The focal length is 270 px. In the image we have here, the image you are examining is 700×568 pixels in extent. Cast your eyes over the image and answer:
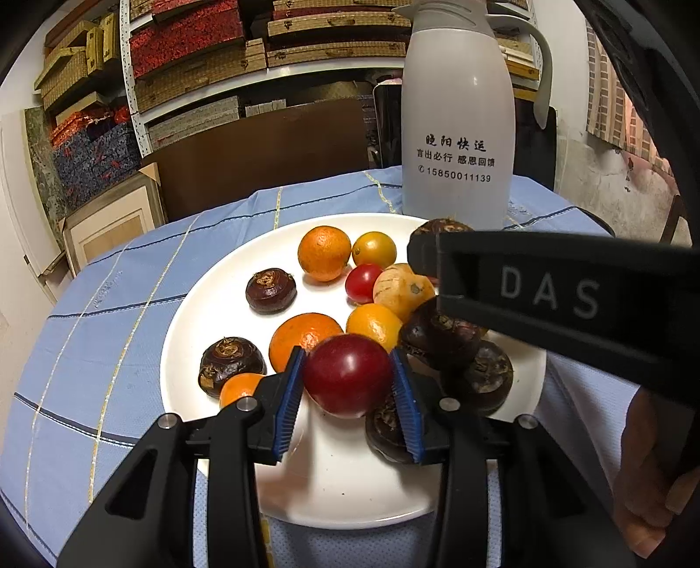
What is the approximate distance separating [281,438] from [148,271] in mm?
363

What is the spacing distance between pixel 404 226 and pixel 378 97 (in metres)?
0.865

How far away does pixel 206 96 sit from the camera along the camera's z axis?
0.705 m

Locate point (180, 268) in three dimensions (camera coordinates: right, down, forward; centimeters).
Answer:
(-21.3, -2.4, 29.8)

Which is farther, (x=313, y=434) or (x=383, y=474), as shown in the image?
(x=313, y=434)

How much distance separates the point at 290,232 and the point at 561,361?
26.4 centimetres

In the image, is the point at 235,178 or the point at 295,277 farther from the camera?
the point at 235,178

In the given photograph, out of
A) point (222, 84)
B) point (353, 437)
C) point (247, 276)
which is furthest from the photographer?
point (222, 84)

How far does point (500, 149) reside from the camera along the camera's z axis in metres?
0.215

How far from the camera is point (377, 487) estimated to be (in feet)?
0.333

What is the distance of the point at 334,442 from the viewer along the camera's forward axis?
0.128 metres

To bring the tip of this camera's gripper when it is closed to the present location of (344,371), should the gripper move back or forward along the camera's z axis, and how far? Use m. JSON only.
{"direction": "back", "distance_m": 0.036}

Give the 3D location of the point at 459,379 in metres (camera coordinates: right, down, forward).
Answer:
(0.058, 0.047, 0.123)

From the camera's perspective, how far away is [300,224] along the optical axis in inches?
10.30

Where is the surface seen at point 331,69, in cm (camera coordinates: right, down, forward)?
(-5.2, -80.9, 75.6)

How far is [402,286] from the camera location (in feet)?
0.539

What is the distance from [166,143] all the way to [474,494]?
4.015 feet

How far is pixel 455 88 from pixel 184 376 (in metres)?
0.324

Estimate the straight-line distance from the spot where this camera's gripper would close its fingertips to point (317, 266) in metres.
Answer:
0.098

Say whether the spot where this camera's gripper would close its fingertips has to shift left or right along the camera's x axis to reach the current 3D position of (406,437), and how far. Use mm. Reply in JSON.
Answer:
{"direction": "right", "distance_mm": 20}

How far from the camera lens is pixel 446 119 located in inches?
8.18

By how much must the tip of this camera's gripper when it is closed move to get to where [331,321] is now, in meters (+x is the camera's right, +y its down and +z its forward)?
(-0.008, -0.016, 0.020)

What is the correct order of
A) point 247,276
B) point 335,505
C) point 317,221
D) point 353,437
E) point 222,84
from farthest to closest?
point 222,84, point 317,221, point 247,276, point 353,437, point 335,505

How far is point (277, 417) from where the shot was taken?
0.074 metres

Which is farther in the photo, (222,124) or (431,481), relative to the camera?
(222,124)

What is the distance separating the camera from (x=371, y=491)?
9.9 cm

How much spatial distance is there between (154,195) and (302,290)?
0.960 metres
